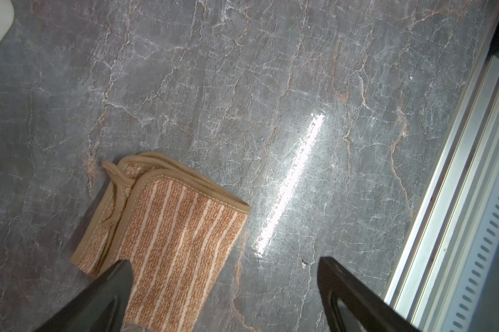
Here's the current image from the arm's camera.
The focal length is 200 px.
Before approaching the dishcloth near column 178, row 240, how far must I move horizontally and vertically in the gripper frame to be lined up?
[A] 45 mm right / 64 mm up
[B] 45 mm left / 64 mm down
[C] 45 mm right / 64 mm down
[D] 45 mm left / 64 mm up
B

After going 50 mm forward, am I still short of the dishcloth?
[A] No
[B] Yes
B

